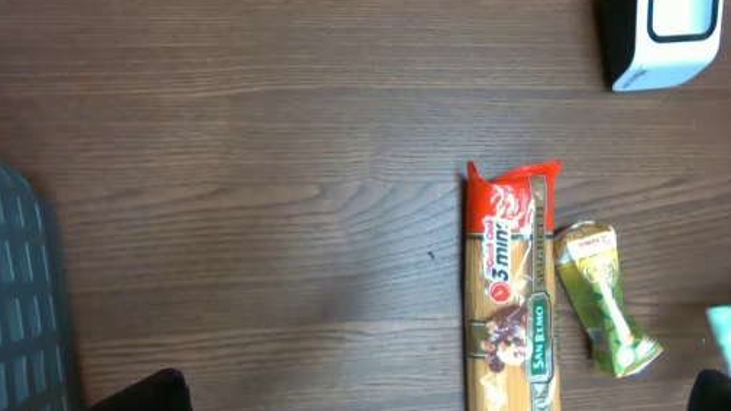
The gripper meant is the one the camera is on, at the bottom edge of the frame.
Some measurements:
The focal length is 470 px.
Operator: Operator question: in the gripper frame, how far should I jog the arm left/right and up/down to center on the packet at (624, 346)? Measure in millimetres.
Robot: right by 166 mm, down by 192 mm
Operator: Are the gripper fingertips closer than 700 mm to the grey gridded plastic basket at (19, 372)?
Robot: yes
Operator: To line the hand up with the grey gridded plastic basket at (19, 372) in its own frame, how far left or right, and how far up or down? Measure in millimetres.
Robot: left by 248 mm, down by 130 mm
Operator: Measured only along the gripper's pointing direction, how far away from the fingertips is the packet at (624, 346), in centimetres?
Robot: 24.3 cm
